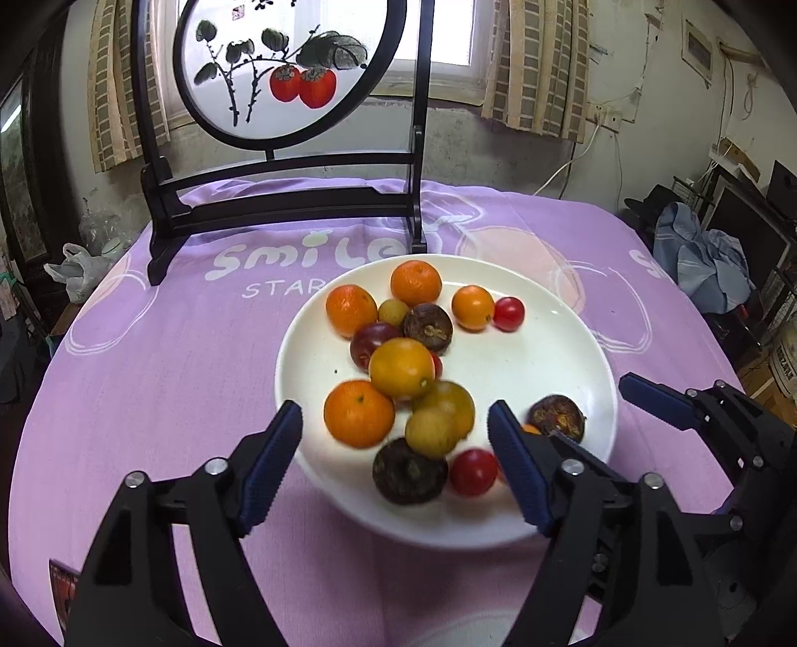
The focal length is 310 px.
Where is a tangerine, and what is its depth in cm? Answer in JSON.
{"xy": [416, 284], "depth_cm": 25.9}
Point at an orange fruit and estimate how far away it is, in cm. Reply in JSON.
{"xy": [358, 416], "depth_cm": 17.2}
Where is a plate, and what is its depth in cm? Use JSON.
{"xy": [554, 353], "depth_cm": 24.8}
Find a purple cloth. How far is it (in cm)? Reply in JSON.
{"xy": [159, 378], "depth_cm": 21.3}
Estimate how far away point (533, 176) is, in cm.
92.1
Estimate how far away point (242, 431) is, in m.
0.194
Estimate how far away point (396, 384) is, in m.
0.169
